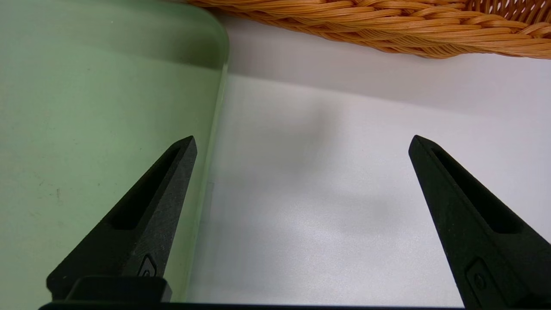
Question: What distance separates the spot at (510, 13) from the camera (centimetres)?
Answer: 18.3 cm

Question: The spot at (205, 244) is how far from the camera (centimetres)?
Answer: 20.9 cm

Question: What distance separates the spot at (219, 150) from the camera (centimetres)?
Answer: 21.5 cm

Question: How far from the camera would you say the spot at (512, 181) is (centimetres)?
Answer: 22.3 cm

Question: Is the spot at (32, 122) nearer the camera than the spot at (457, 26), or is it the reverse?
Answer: the spot at (457, 26)

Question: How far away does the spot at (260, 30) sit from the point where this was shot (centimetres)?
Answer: 22.4 cm

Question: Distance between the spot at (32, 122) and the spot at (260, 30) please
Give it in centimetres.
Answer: 18.8 cm

